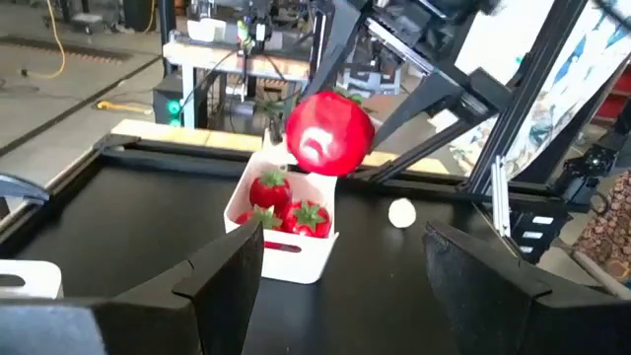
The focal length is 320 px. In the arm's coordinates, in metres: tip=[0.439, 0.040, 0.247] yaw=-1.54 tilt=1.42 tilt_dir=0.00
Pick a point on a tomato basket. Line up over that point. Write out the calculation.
Tomato basket: pixel (281, 258)
Spot straight below the gripper: below the image
Offset right in the image ≈ -0.025 m
Offset up in the image ≈ 0.206 m
Image right, in the arm's axes = (cos(yaw), sin(yaw)) = (cos(-1.54), sin(-1.54)) = (0.031, -1.000)
Image up, in the arm's axes = (-sin(yaw), cos(yaw)) = (1.000, 0.031)
Move = offset right × image right + offset up × image up = -0.025 × (0.031, -1.000) + 0.206 × (1.000, 0.031) = (0.205, 0.031) m
Goal = tip + move = (0.439, 0.040) + (0.205, 0.031) = (0.644, 0.071) m
Length of the move = √(0.205² + 0.031²) = 0.207 m
Lined up before moving (within 0.02 m)? 0.207 ≥ 0.02, so no
